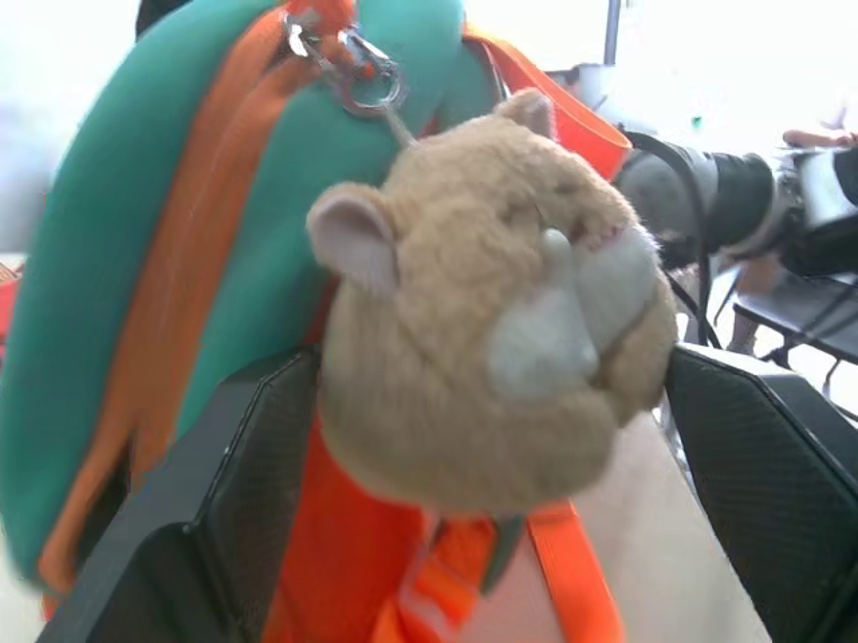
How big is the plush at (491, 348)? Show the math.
Physical span ~ 7.0 cm
Edge pixels: (399, 155), (563, 497)
Apparent span = sqrt((563 - 399)**2 + (497 - 155)**2) = 379 px
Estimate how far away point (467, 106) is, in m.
0.12
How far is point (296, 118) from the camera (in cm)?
9.9
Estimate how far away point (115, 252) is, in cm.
9.4
